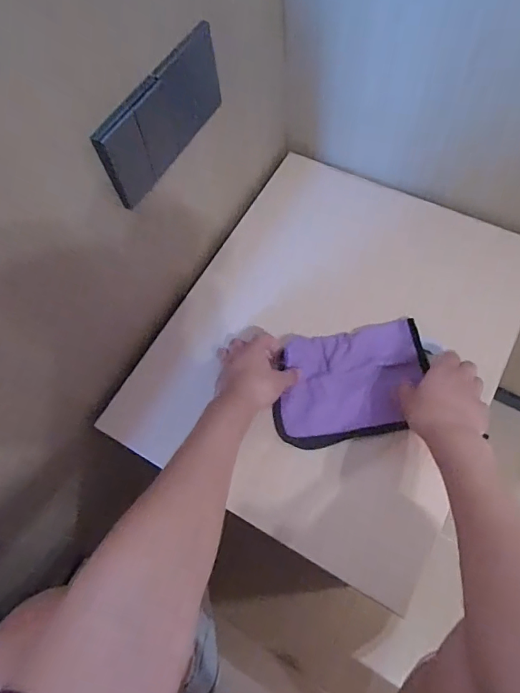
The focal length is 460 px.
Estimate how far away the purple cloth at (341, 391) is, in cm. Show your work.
Edges: (277, 364), (430, 364)
Actual size: about 18.2 cm
Size in the image = 430 - 277 = 153 px
Distance = focal length * actual size / size in the image = 460 * 18.2 / 153 = 54.7 cm
